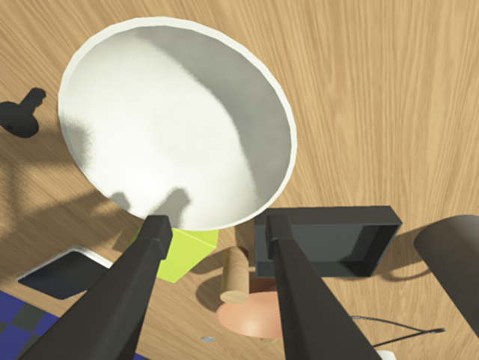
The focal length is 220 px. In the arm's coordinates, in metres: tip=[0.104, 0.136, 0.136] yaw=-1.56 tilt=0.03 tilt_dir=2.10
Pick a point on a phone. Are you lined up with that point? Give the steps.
Phone: pixel (66, 273)
Where the gripper would land: (229, 144)
Offset right in the image ≈ -0.218 m
Offset up in the image ≈ -0.188 m
Image right, in the arm's axes = (cos(yaw), sin(yaw)) = (cos(-1.56), sin(-1.56)) = (0.011, -1.000)
Image up, in the arm's axes = (-sin(yaw), cos(yaw)) = (1.000, 0.011)
Move = offset right × image right + offset up × image up = -0.218 × (0.011, -1.000) + (-0.188) × (1.000, 0.011) = (-0.190, 0.216) m
New position = tip + move = (0.104, 0.136) + (-0.190, 0.216) = (-0.086, 0.352) m
Length of the move = √((-0.190)² + 0.216²) = 0.288 m
Lined up (within 0.02 m)? 0.288 ≥ 0.02, so no
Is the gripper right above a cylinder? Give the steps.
Cylinder: pixel (235, 276)
Where the gripper would land: (229, 144)
Offset right in the image ≈ 0.005 m
Offset up in the image ≈ -0.133 m
Image right, in the arm's axes = (cos(yaw), sin(yaw)) = (cos(-1.56), sin(-1.56)) = (0.011, -1.000)
Image up, in the arm's axes = (-sin(yaw), cos(yaw)) = (1.000, 0.011)
Move = offset right × image right + offset up × image up = 0.005 × (0.011, -1.000) + (-0.133) × (1.000, 0.011) = (-0.133, -0.006) m
New position = tip + move = (0.104, 0.136) + (-0.133, -0.006) = (-0.029, 0.130) m
Length of the move = √((-0.133)² + (-0.006)²) = 0.133 m
Lined up (within 0.02 m)? 0.133 ≥ 0.02, so no
